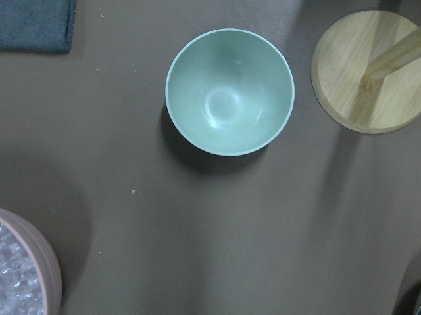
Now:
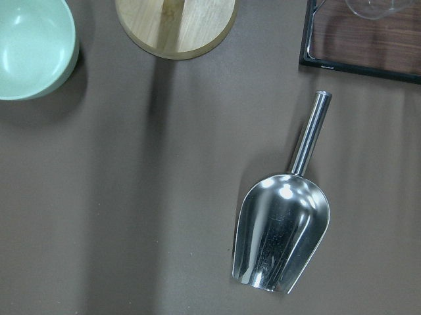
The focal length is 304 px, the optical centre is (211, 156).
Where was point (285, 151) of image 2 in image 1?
out of view
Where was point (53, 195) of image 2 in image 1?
[217, 245]
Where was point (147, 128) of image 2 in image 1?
[321, 196]
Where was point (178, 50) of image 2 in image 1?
[370, 125]
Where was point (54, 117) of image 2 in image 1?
[232, 167]
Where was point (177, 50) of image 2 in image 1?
[369, 125]
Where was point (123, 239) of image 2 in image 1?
[277, 302]
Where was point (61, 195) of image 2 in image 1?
[224, 246]
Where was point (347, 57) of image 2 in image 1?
out of view
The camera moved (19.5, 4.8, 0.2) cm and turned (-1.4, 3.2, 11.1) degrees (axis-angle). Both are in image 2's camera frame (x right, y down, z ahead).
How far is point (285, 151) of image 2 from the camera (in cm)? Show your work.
Same point in image 1: out of view, so can't triangulate
Estimated depth ≈ 37.5 cm
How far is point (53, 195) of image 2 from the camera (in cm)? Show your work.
Same point in image 1: (217, 245)
Lens distortion: small
With the camera's turn undone = (217, 245) rotated by (1.4, -3.2, -11.1) degrees = (216, 236)
Disparity in x = 216 - 53 = 163 px
Pixels from centre = 216 - 211 = 5 px
Depth = (focal length * move right - pixels from centre * move ahead) / disparity = (304 * 19.5 - 5 * 0.2) / 163 = (5928 - 1) / 163 = 5927 / 163 = 36.4 cm
